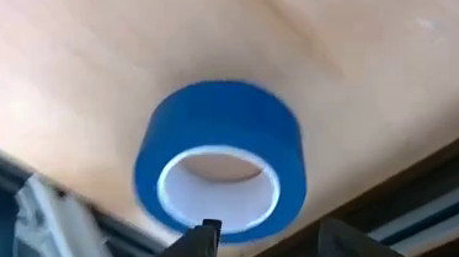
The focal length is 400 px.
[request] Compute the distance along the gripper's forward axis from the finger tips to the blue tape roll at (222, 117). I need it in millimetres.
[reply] 36
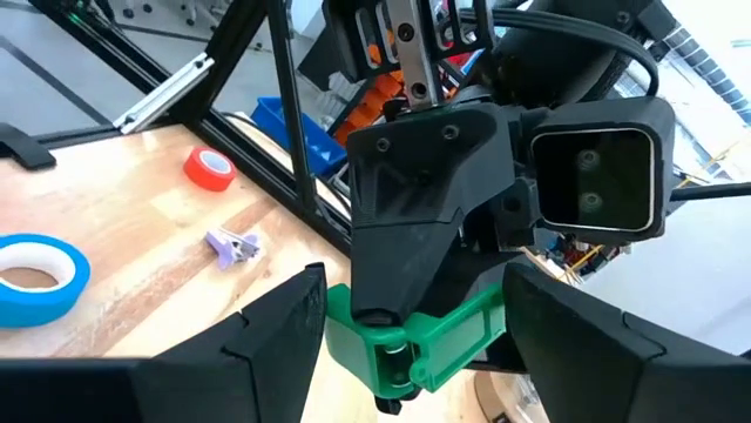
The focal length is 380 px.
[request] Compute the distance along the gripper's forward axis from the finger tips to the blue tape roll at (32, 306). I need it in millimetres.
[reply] 102
